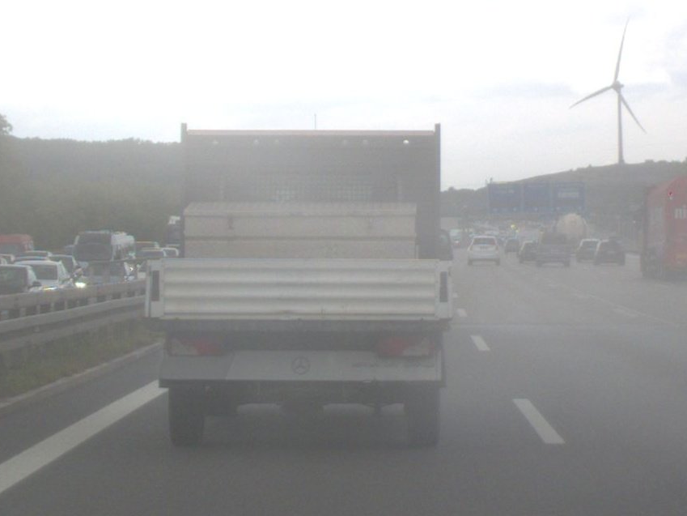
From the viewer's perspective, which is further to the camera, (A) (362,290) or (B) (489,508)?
(A) (362,290)

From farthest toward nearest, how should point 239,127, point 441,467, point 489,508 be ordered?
point 239,127
point 441,467
point 489,508

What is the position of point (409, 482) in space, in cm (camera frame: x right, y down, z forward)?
(41, 139, 1729)

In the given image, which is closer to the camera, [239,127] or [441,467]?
[441,467]

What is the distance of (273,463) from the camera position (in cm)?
1755

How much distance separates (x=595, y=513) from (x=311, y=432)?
12.2 feet

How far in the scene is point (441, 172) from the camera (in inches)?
790

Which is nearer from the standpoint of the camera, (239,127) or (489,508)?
(489,508)

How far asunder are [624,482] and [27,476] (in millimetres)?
3778

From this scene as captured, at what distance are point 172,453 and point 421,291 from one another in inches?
80.6

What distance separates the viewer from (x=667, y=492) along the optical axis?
16601mm

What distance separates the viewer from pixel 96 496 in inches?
649

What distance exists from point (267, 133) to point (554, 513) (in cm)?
563

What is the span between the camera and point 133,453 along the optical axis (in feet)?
63.5

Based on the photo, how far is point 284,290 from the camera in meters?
17.3

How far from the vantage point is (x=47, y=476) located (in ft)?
57.8

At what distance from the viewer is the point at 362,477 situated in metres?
17.7

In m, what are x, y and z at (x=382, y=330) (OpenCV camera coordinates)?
(0.24, 0.45, 17.24)

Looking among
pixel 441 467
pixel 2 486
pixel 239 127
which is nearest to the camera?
pixel 2 486

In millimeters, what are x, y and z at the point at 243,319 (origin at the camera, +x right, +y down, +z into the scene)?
(-622, 381, 17267)

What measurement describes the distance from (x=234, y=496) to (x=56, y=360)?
1195 cm

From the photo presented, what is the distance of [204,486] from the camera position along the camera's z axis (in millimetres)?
17205

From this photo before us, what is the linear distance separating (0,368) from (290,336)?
1077 cm
